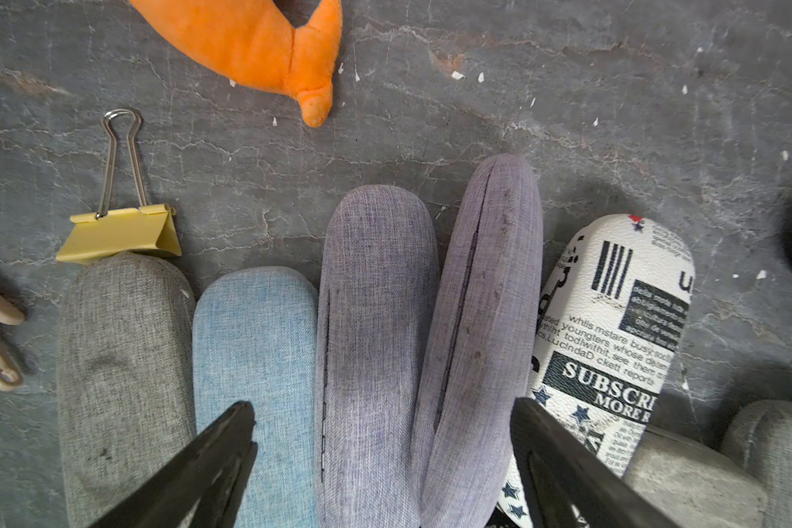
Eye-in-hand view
Q: How far and in which direction is the yellow binder clip from the gripper's fingertips? Give it as x, y, z in m using camera axes x right, y down, z forward.
A: [-0.141, -0.062, 0.064]
